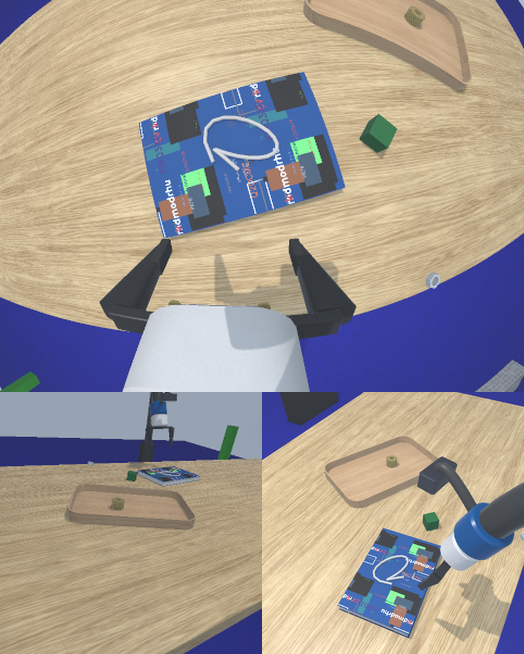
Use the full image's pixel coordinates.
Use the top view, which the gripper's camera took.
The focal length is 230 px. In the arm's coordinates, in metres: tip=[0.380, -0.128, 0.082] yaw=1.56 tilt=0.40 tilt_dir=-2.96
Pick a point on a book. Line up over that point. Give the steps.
Book: at (256, 182)
Going straight down, the gripper lands at: (242, 228)
Error right in the image ≈ 0.015 m
Error up in the image ≈ 0.048 m
Image right, in the arm's axes = (cos(yaw), sin(yaw)) = (cos(1.56), sin(1.56)) = (0.011, 1.000)
Image up, in the arm's axes = (-sin(yaw), cos(yaw)) = (-1.000, 0.011)
Move = error right × image right + error up × image up = 0.015 × (0.011, 1.000) + 0.048 × (-1.000, 0.011) = (-0.048, 0.016) m
Target = tip + move = (0.380, -0.128) + (-0.048, 0.016) = (0.332, -0.112) m
Length of the move = √((-0.048)² + 0.016²) = 0.051 m
Lined up to begin with (within 0.02 m)? 0.051 ≥ 0.02, so no
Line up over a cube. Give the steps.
Cube: at (378, 134)
Going straight down, the gripper lands at: (242, 228)
Error right in the image ≈ 0.150 m
Error up in the image ≈ 0.098 m
Image right, in the arm's axes = (cos(yaw), sin(yaw)) = (cos(1.56), sin(1.56)) = (0.011, 1.000)
Image up, in the arm's axes = (-sin(yaw), cos(yaw)) = (-1.000, 0.011)
Move = error right × image right + error up × image up = 0.150 × (0.011, 1.000) + 0.098 × (-1.000, 0.011) = (-0.096, 0.151) m
Target = tip + move = (0.380, -0.128) + (-0.096, 0.151) = (0.284, 0.023) m
Length of the move = √((-0.096)² + 0.151²) = 0.179 m
Lined up to begin with (within 0.02 m)? 0.179 ≥ 0.02, so no
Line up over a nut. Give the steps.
Nut: at (435, 280)
Going straight down, the gripper lands at: (242, 228)
Error right in the image ≈ 0.262 m
Error up in the image ≈ -0.088 m
Image right, in the arm's axes = (cos(yaw), sin(yaw)) = (cos(1.56), sin(1.56)) = (0.011, 1.000)
Image up, in the arm's axes = (-sin(yaw), cos(yaw)) = (-1.000, 0.011)
Move = error right × image right + error up × image up = 0.262 × (0.011, 1.000) + (-0.088) × (-1.000, 0.011) = (0.091, 0.261) m
Target = tip + move = (0.380, -0.128) + (0.091, 0.261) = (0.471, 0.133) m
Length of the move = √(0.091² + 0.261²) = 0.276 m
Lined up to begin with (within 0.02 m)? 0.276 ≥ 0.02, so no
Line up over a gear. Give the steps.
Gear: at (414, 16)
Going straight down, the gripper lands at: (242, 228)
Error right in the image ≈ 0.277 m
Error up in the image ≈ 0.308 m
Image right, in the arm's axes = (cos(yaw), sin(yaw)) = (cos(1.56), sin(1.56)) = (0.011, 1.000)
Image up, in the arm's axes = (-sin(yaw), cos(yaw)) = (-1.000, 0.011)
Move = error right × image right + error up × image up = 0.277 × (0.011, 1.000) + 0.308 × (-1.000, 0.011) = (-0.305, 0.280) m
Target = tip + move = (0.380, -0.128) + (-0.305, 0.280) = (0.075, 0.152) m
Length of the move = √((-0.305)² + 0.280²) = 0.414 m
Lined up to begin with (within 0.02 m)? 0.414 ≥ 0.02, so no
